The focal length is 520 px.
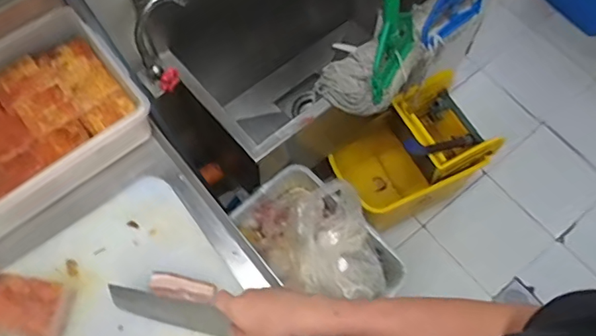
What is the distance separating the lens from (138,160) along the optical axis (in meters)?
0.834

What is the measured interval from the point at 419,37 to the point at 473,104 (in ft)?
2.818

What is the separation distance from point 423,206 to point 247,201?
702mm

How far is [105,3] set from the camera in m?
0.962

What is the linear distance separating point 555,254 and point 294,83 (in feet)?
3.161

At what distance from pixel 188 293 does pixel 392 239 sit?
106.1 cm

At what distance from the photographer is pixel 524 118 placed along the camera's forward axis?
6.007 ft

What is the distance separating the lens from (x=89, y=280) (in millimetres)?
747

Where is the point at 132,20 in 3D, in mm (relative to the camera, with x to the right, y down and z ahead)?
(-323, -287, 997)

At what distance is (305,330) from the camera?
58.6 centimetres

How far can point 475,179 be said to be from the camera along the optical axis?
5.567 feet

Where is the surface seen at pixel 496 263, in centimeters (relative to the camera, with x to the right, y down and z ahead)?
(61.7, 29.7, 162.3)

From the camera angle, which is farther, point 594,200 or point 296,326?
point 594,200

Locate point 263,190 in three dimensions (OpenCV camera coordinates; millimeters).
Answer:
(-82, 54, 1228)

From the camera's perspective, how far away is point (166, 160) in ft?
2.742

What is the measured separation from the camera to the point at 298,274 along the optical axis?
107.2 centimetres

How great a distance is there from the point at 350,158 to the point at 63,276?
105.2cm

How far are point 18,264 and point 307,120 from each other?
569 mm

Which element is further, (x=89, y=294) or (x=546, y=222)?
(x=546, y=222)

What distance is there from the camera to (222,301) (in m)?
0.653

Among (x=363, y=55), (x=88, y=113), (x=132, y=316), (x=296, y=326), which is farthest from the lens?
(x=363, y=55)

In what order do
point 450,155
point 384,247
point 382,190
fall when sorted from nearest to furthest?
point 384,247, point 450,155, point 382,190

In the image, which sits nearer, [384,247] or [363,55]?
[363,55]
